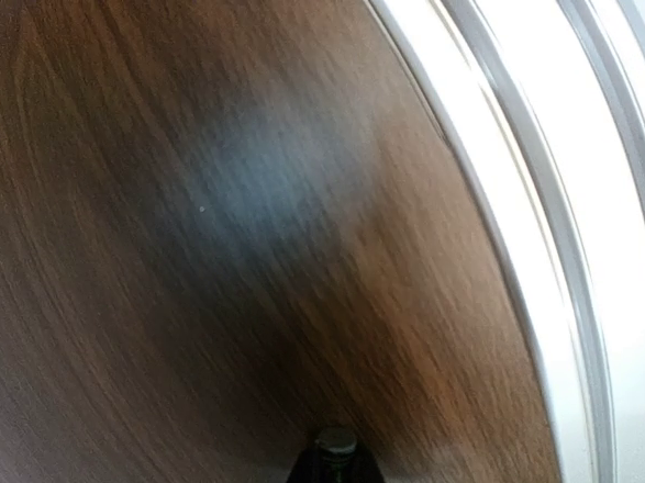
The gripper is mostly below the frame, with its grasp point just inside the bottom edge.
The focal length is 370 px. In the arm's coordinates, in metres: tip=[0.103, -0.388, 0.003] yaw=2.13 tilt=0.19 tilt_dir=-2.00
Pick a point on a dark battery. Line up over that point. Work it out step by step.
Dark battery: at (336, 444)
Where the gripper would land: (335, 466)
Gap right in the picture ≈ 0.000 m
Gap up in the picture ≈ 0.012 m
Picture right, in the arm's axes = (cos(yaw), sin(yaw)) = (cos(2.13), sin(2.13)) = (-0.531, 0.848)
Picture up, in the arm's axes = (-sin(yaw), cos(yaw)) = (-0.848, -0.531)
Move = gap right · picture right + gap up · picture up = 0.000 · (-0.531, 0.848) + 0.012 · (-0.848, -0.531) = (-0.010, -0.006) m
New position = tip + move = (0.103, -0.388) + (-0.010, -0.006) = (0.093, -0.394) m
Length of the move = √((-0.010)² + (-0.006)²) = 0.012 m
Already lined up (within 0.02 m)? 0.012 < 0.02, so yes
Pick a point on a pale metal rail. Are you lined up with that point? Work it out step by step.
Pale metal rail: at (542, 220)
Where the gripper would land: (335, 466)
Gap right in the picture ≈ 0.044 m
Gap up in the picture ≈ 0.068 m
Picture right, in the arm's axes = (cos(yaw), sin(yaw)) = (cos(2.13), sin(2.13)) = (-0.531, 0.848)
Picture up, in the arm's axes = (-sin(yaw), cos(yaw)) = (-0.848, -0.531)
Move = gap right · picture right + gap up · picture up = 0.044 · (-0.531, 0.848) + 0.068 · (-0.848, -0.531) = (-0.081, 0.001) m
New position = tip + move = (0.103, -0.388) + (-0.081, 0.001) = (0.022, -0.387) m
Length of the move = √((-0.081)² + 0.001²) = 0.081 m
Lined up (within 0.02 m)? 0.081 ≥ 0.02, so no
